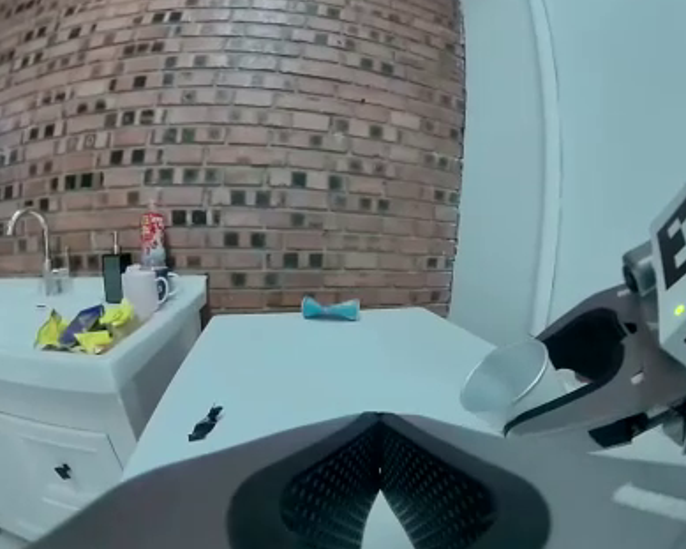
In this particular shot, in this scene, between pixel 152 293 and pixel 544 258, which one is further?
pixel 152 293

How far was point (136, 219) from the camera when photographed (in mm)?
689

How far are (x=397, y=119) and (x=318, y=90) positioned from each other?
0.883ft

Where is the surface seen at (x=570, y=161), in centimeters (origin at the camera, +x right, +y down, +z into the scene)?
(52.2, -27.3, 46.3)

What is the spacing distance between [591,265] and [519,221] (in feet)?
0.78

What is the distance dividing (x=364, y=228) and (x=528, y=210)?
48.3cm

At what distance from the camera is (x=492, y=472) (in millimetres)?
56

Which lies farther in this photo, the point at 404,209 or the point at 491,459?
the point at 404,209

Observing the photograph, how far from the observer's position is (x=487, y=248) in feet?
2.46

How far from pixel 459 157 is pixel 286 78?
0.64 m

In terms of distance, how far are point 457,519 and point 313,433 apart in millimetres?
57

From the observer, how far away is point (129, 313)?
1.390ft

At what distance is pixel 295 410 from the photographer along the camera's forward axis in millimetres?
306

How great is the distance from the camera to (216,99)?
26.75 inches

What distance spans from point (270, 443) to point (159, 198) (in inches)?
33.23

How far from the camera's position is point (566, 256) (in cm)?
49.0

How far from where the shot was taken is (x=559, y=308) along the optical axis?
505mm

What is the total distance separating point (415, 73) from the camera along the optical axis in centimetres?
77.8

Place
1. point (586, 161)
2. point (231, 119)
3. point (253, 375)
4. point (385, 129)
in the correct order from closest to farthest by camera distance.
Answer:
point (253, 375) < point (586, 161) < point (231, 119) < point (385, 129)

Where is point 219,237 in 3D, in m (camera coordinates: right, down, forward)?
(-0.361, -0.108, 0.751)

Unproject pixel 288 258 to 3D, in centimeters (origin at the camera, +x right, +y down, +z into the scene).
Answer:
(-16.5, -4.8, 80.2)

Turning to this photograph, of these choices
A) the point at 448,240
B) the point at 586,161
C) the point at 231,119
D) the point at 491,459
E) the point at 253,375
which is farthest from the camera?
the point at 448,240
